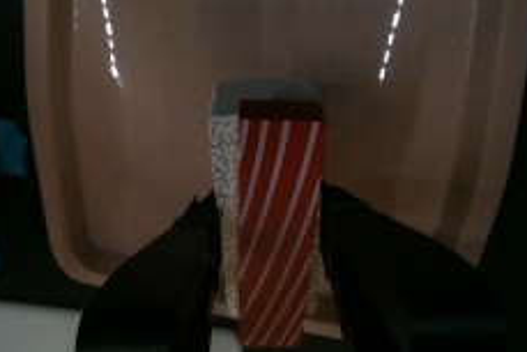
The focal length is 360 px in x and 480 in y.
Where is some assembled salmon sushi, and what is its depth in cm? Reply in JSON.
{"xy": [279, 212], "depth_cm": 12.0}
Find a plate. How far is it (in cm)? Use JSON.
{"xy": [116, 74], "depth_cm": 17.9}
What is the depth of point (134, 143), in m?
0.186
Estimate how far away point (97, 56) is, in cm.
17.8
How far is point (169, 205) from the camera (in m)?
0.191
